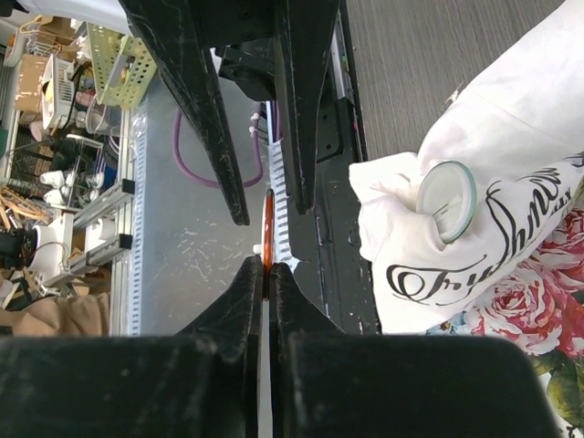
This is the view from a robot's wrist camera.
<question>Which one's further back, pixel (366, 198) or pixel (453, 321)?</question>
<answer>pixel (366, 198)</answer>
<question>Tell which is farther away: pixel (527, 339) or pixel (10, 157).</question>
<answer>pixel (10, 157)</answer>
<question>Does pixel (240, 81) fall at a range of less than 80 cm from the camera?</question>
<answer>yes</answer>
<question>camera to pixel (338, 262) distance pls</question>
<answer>43.5 cm</answer>
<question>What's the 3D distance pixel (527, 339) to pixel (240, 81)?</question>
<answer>34.9 cm</answer>
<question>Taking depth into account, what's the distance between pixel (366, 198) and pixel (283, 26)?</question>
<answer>31.0 cm</answer>
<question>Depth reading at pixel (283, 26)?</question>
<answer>12.2 cm</answer>
